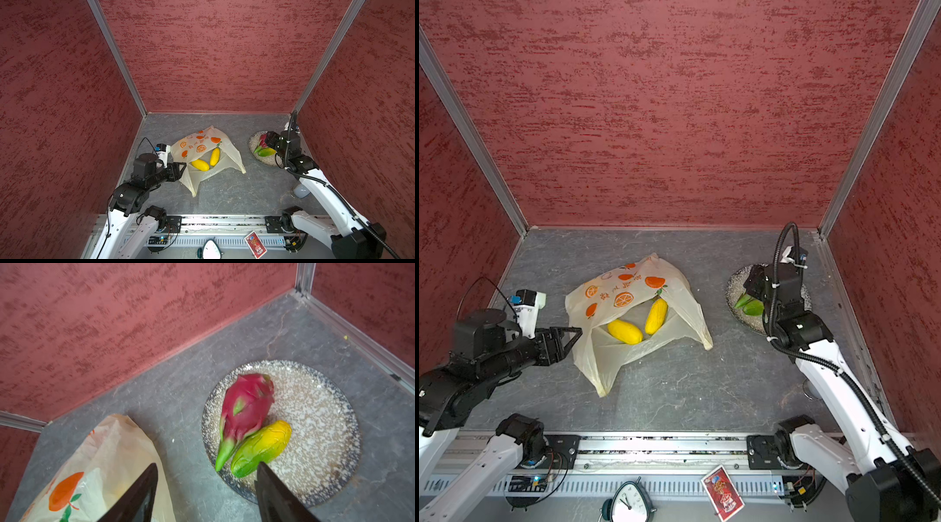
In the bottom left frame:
Measured from the camera, point (149,507) is 8.3 cm away.
From the lens, point (310,413) is about 27.5 cm away.
The distance between the camera and the green-yellow mango at (260,449) comes out to 24.2 cm.
